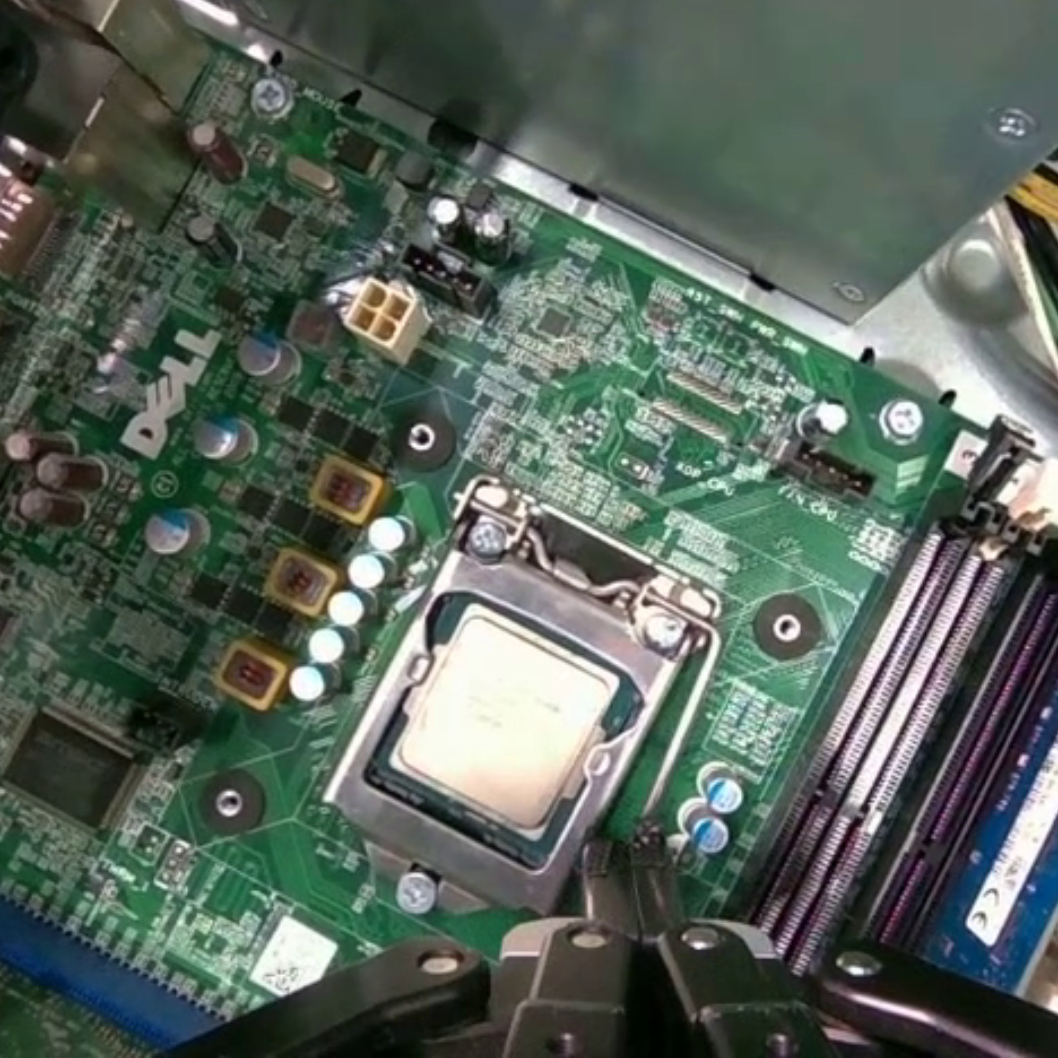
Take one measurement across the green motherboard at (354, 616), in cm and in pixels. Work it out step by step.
Real span ≈ 15.9 cm
Endpoints: (170, 987), (556, 212)
Span in pixels = √((556 − 170)² + (987 − 212)²) = 866 px
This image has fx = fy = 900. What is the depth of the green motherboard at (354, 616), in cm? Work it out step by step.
Distance from the camera = focal length × real span / span in pixels = 900 × 15.9 / 866 = 16.5 cm
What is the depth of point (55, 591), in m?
0.165
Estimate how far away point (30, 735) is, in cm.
16.1
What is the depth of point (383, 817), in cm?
15.8
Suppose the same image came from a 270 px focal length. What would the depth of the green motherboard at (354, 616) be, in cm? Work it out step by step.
Distance from the camera = focal length × real span / span in pixels = 270 × 15.9 / 866 = 5.0 cm
